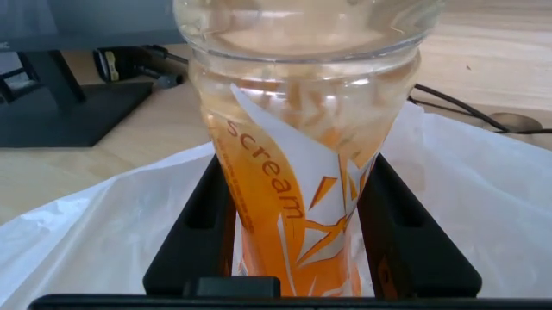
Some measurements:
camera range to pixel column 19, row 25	33.4 centimeters
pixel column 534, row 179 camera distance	11.6 centimeters
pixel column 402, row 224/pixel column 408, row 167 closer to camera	pixel column 402, row 224
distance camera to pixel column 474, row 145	14.0 centimeters
